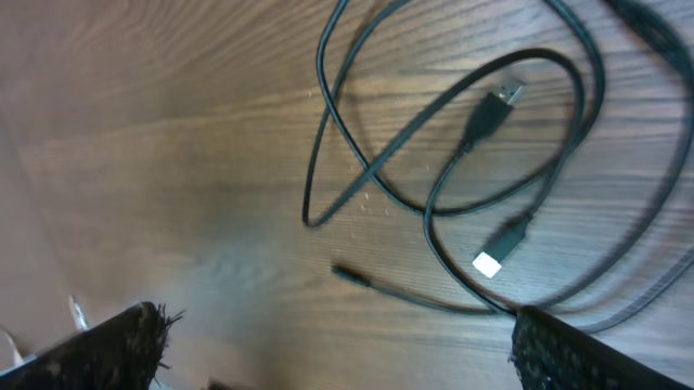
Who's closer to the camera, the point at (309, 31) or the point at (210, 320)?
point at (309, 31)
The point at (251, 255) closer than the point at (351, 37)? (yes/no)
no
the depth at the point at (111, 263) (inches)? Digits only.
22
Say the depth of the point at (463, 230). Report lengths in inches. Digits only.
9
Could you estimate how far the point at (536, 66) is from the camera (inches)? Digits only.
7
